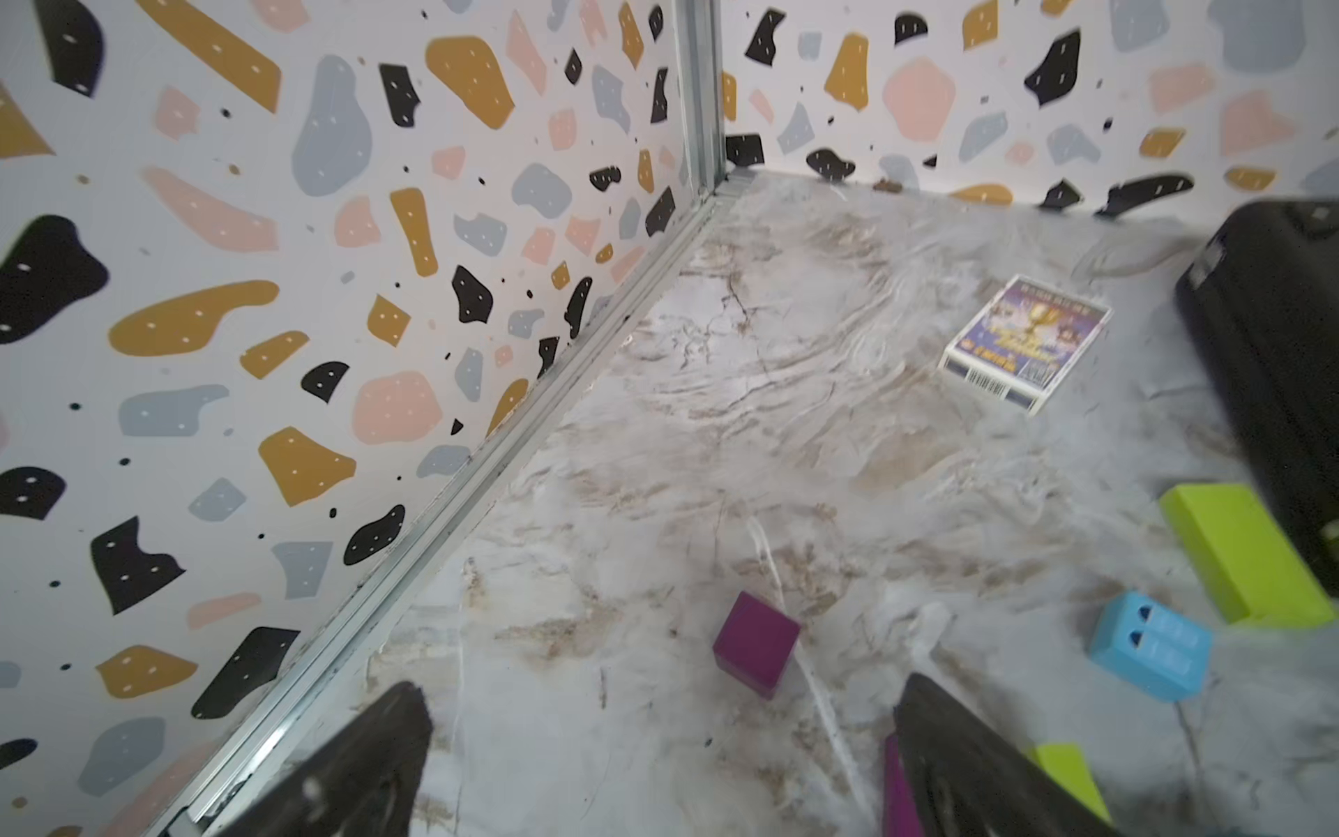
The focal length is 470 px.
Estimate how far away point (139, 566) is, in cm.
23.5
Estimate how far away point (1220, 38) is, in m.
0.303
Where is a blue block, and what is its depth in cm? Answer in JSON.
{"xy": [1151, 651], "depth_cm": 19.0}
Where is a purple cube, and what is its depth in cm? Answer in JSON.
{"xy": [757, 645], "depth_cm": 20.4}
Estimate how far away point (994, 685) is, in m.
0.208
